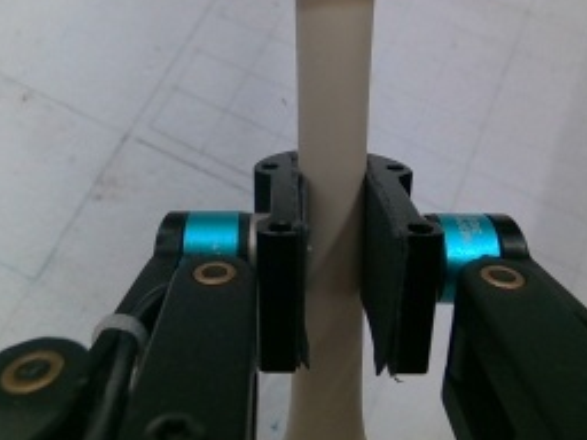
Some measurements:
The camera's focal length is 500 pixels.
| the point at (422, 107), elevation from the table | 0.0 centimetres |
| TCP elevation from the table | 7.1 centimetres |
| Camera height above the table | 18.1 centimetres |
